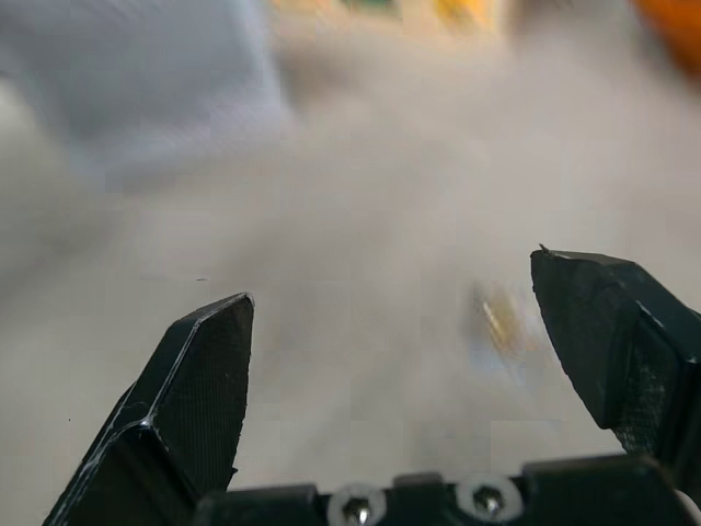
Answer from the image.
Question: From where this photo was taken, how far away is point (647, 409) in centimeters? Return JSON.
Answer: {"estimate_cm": 6.5}

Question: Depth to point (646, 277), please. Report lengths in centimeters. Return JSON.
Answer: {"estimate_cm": 7.1}

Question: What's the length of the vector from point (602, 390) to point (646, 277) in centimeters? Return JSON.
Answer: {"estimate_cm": 2.0}

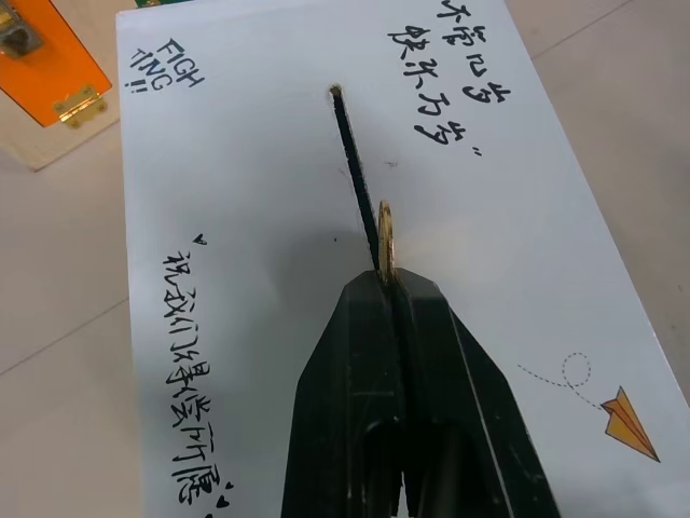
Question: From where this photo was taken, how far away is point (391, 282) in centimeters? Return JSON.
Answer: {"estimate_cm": 9.6}

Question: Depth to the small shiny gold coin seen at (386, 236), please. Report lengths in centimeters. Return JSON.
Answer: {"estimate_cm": 9.9}

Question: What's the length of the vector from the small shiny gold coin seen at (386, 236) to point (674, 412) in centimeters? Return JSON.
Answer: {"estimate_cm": 7.6}

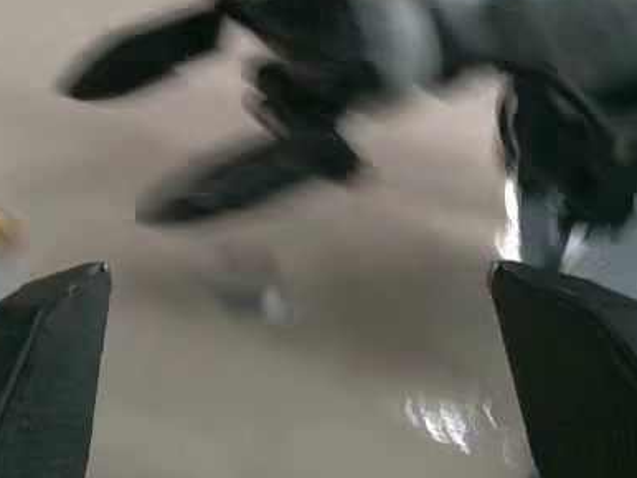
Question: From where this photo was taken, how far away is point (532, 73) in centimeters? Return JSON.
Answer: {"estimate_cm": 28.5}

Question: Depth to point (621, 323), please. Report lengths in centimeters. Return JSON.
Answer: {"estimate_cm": 7.6}

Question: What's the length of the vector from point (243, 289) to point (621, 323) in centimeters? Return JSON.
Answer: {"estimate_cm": 25.7}

